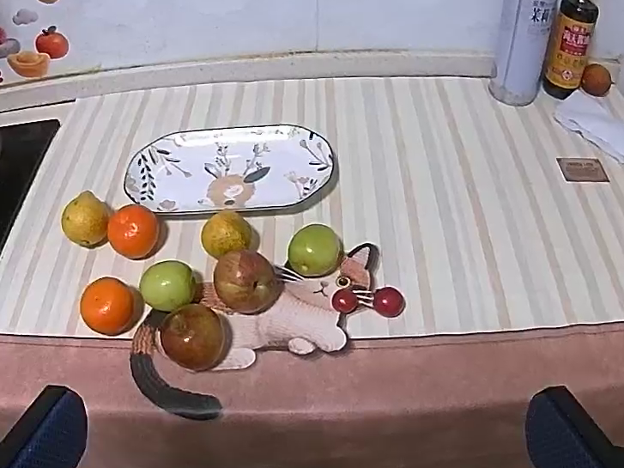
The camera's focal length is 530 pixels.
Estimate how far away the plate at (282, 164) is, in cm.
71.0
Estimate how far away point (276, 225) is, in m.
0.65
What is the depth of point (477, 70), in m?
0.83
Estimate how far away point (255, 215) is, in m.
0.66
